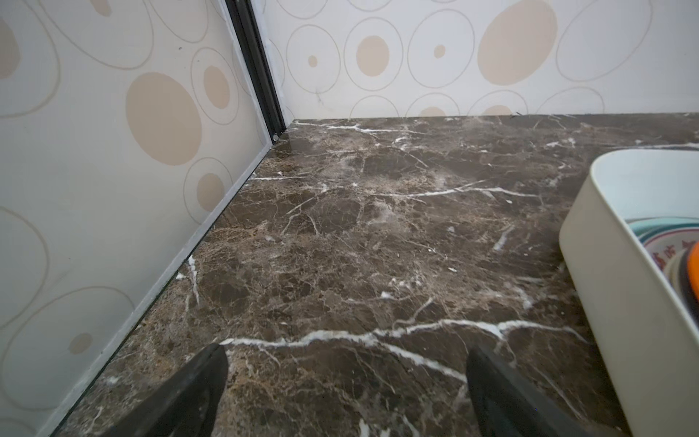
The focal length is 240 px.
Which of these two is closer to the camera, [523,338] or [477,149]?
[523,338]

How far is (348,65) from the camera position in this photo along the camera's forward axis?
0.450 m

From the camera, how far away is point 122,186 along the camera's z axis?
0.273 metres

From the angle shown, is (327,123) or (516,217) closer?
(516,217)

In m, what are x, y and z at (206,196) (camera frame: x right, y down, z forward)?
(-0.221, -0.032, 0.389)

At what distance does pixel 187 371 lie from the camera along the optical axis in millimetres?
77

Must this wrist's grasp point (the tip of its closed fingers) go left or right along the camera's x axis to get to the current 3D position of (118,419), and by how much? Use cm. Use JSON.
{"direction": "left", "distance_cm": 16.7}

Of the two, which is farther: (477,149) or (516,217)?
(477,149)

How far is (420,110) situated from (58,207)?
507 mm

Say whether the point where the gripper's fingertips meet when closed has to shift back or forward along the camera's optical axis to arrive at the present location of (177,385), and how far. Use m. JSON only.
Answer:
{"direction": "back", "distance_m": 0.023}

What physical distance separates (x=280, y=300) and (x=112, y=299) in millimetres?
196

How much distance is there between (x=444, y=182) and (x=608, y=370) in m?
0.216

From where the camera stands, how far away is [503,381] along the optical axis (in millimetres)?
74

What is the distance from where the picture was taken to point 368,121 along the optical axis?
47.1cm

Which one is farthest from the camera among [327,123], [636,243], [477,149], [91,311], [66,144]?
[327,123]

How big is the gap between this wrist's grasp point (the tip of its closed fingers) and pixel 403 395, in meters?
0.110

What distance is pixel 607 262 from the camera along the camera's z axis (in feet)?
0.546

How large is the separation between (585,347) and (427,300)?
0.113 meters

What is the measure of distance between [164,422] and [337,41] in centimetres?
50.1

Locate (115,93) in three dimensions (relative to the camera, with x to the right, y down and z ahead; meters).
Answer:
(-0.246, -0.124, 0.262)

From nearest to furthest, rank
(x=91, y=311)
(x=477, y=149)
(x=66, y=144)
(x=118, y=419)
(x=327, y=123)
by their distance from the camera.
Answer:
(x=118, y=419), (x=66, y=144), (x=91, y=311), (x=477, y=149), (x=327, y=123)

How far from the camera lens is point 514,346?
0.185m

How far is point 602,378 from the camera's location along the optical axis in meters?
0.167

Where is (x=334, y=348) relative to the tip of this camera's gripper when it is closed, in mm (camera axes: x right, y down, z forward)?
(-9, 48, 105)

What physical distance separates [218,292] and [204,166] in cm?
21.7

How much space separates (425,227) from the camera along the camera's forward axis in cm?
27.4

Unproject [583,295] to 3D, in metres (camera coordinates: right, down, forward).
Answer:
(0.184, 0.056, 0.190)
